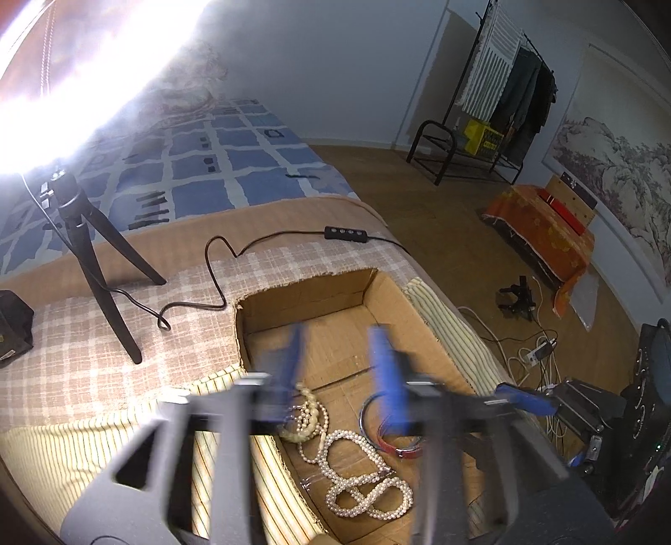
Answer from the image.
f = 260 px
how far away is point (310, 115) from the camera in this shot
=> 141.0 cm.
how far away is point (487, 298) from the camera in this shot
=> 91.8 cm.
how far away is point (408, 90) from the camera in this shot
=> 152.2 cm.
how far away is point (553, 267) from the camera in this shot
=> 107.7 cm.
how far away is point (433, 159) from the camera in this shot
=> 190.7 cm.
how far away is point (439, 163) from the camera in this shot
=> 192.1 cm.
